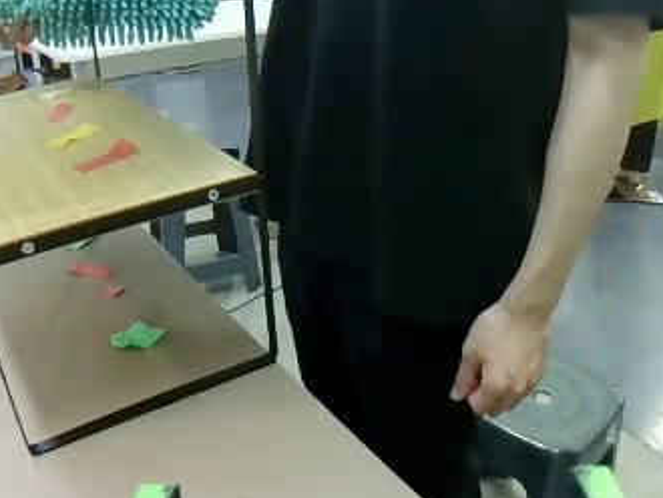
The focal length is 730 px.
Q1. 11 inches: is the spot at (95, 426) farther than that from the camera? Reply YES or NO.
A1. YES

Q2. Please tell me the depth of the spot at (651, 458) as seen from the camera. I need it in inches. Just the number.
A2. 62.1

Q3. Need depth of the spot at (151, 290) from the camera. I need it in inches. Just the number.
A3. 26.9

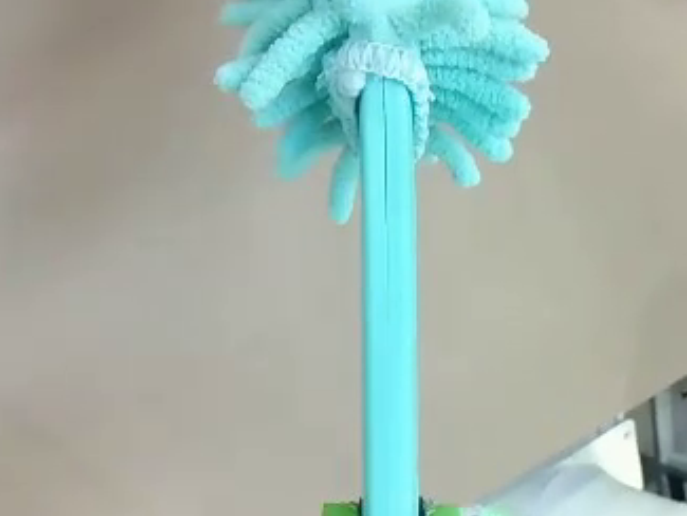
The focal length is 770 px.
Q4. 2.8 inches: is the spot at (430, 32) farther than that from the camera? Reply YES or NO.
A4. YES

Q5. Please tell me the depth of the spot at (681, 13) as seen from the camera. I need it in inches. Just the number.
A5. 27.0

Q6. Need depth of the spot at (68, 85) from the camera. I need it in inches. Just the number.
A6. 15.8

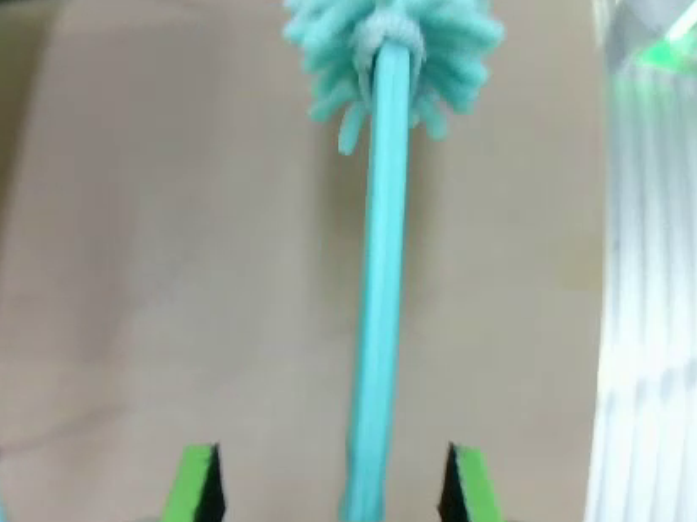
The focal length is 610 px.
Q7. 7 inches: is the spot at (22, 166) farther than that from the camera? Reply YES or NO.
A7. YES

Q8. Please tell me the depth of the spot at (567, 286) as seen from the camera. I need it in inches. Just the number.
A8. 16.1

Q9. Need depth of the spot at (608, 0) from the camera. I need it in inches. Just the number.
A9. 26.3

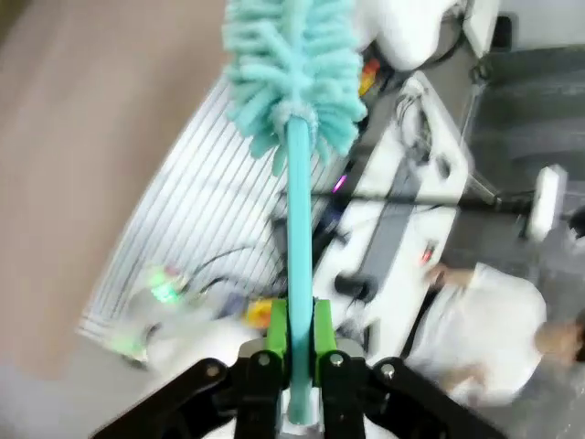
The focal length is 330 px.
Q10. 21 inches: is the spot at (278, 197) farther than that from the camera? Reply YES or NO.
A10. YES

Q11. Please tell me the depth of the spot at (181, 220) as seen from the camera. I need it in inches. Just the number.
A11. 30.4

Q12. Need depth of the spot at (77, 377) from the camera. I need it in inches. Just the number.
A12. 47.5

